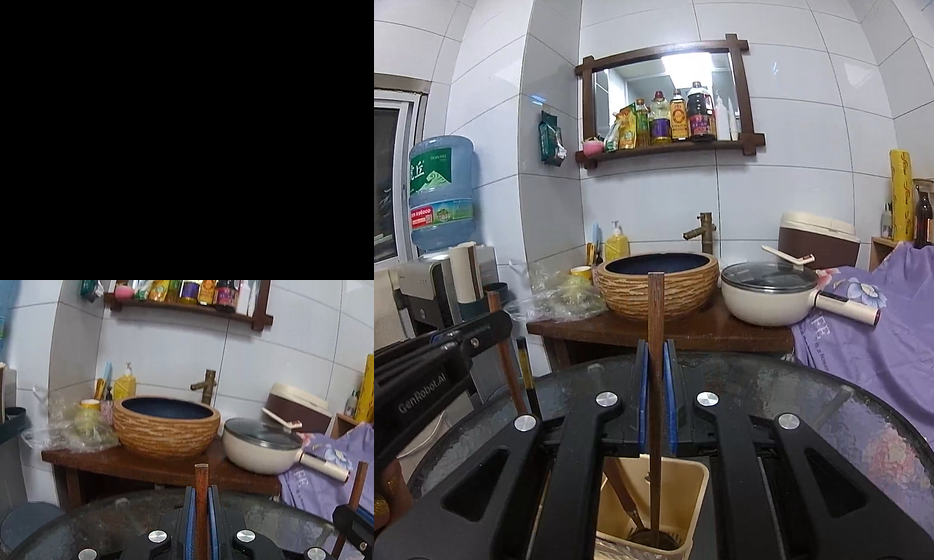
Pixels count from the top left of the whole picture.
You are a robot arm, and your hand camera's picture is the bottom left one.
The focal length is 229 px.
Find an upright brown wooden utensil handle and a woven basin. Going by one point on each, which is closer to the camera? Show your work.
Upright brown wooden utensil handle: pixel (201, 484), depth ≈ 11.6 cm
Woven basin: pixel (165, 423), depth ≈ 63.9 cm
Compare the depths: 11.6 < 63.9
Closer to the camera: upright brown wooden utensil handle
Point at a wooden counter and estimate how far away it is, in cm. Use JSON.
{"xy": [136, 456], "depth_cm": 70.5}
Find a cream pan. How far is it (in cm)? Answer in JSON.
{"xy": [262, 445], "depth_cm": 66.4}
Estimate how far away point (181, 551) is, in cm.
7.5
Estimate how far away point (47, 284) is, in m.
0.496
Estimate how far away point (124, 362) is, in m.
0.985
